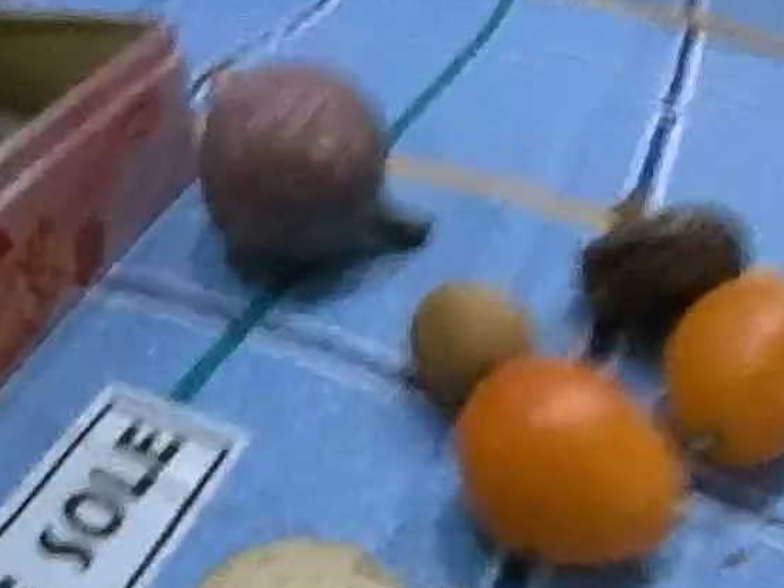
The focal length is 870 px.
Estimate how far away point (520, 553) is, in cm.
15.3
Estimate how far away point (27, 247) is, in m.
0.19
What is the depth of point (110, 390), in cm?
19.1
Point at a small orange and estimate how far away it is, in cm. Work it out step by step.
Location: (567, 469)
Edges: (494, 538), (632, 399)
Apparent span = √((632 − 494)² + (538 − 399)²) = 196 px
True span ≈ 3.4 cm
Distance from the camera = focal length × true span / apparent span = 870 × 3.4 / 196 = 15.1 cm
